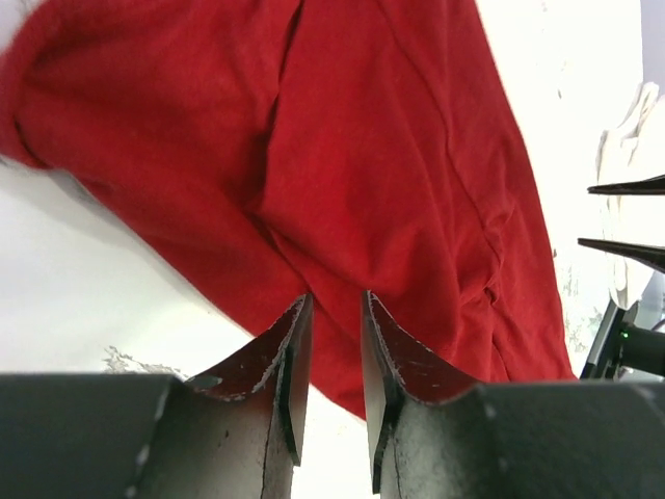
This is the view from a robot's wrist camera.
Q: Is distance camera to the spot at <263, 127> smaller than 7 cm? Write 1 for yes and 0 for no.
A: 0
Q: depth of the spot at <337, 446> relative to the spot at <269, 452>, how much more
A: roughly 14.4 cm
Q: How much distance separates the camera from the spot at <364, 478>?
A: roughly 24.3 cm
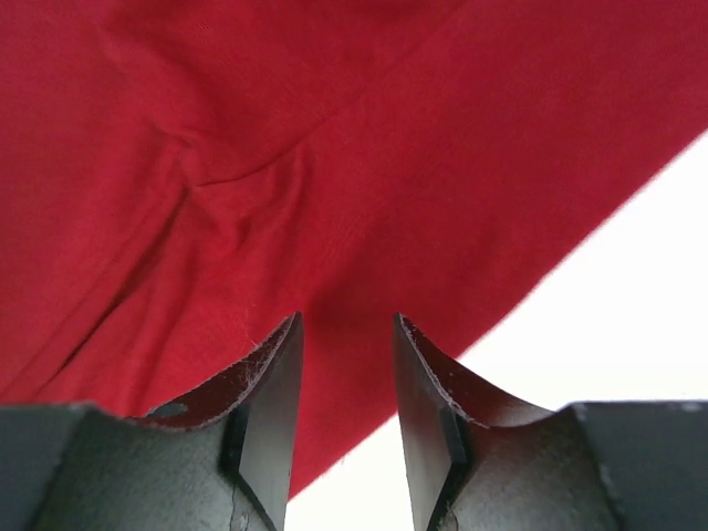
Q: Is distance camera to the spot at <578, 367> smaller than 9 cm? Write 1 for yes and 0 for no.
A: 0
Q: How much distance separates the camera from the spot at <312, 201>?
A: roughly 15.0 cm
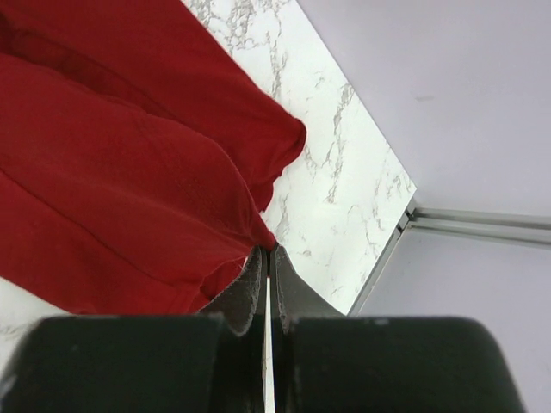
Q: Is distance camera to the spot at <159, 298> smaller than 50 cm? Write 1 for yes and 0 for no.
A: 1
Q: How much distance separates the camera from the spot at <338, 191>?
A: roughly 42.0 cm
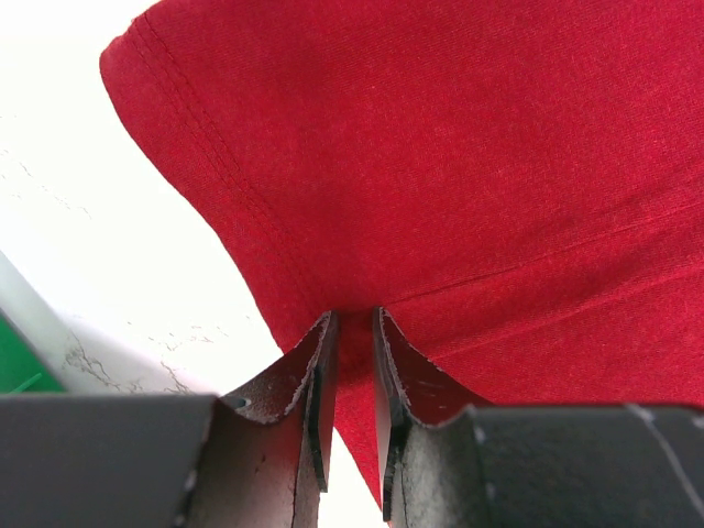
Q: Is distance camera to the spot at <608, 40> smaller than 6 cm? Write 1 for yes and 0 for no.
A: 0
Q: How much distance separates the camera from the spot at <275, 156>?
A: roughly 13.2 cm
